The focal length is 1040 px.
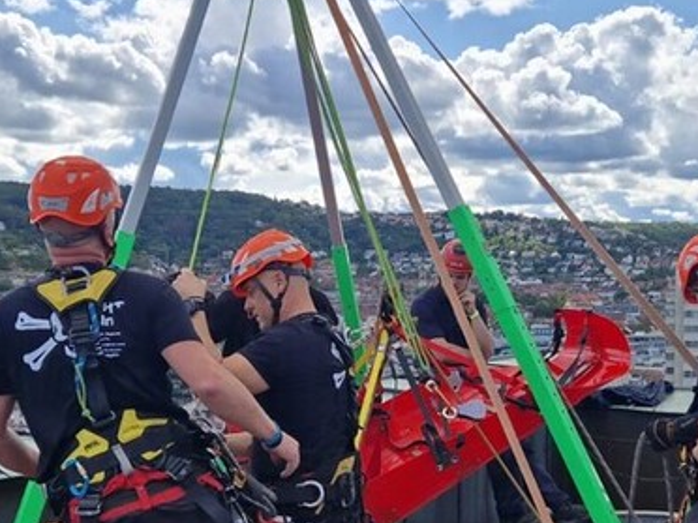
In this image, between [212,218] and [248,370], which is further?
[212,218]

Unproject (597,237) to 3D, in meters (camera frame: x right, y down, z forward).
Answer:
(1.12, -0.11, 4.68)

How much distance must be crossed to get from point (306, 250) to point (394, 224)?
1.89 meters

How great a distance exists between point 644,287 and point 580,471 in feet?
6.24

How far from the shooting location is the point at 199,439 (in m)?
3.21

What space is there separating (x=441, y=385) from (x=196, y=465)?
2.11 m

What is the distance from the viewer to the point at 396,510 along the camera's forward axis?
16.3 ft

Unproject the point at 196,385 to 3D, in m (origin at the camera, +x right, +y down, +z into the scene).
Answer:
(-0.44, 0.36, 3.04)

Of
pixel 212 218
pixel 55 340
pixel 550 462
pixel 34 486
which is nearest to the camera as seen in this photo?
pixel 55 340

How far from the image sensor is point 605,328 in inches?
228

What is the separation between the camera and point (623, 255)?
19.9 feet

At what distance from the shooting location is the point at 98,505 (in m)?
3.01

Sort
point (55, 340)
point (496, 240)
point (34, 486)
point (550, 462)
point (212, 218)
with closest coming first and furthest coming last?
point (55, 340), point (34, 486), point (496, 240), point (212, 218), point (550, 462)

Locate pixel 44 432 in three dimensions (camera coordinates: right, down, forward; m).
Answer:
(-0.92, 0.52, 3.16)

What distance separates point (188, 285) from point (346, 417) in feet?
3.29

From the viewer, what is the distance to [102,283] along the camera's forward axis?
3.14m

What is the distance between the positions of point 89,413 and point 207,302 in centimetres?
173

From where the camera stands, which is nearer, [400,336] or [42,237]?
[42,237]

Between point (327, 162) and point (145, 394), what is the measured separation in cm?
255

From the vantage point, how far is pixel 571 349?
5.85 metres

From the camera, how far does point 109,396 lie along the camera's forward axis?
3083 mm

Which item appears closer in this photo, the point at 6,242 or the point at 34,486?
the point at 34,486

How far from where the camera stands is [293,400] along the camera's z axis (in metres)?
3.93
